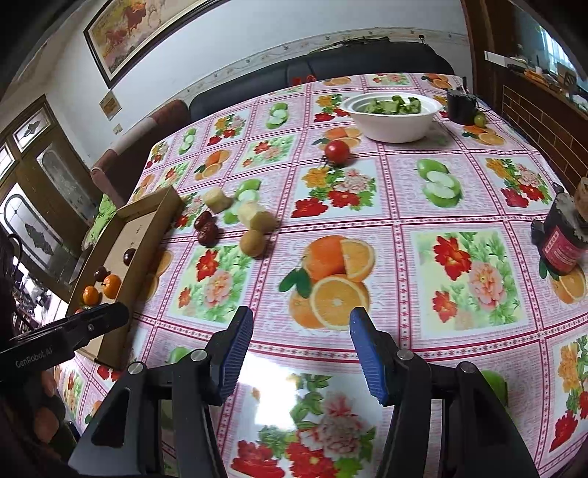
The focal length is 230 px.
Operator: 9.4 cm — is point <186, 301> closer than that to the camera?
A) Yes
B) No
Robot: B)
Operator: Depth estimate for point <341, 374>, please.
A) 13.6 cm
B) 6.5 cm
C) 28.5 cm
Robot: A)
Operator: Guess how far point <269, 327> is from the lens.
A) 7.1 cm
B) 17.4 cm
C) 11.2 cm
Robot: B)
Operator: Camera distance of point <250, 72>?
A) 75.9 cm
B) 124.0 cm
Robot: B)
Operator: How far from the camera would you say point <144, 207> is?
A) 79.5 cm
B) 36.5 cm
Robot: B)
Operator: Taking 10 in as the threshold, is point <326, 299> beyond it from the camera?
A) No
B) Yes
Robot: A)
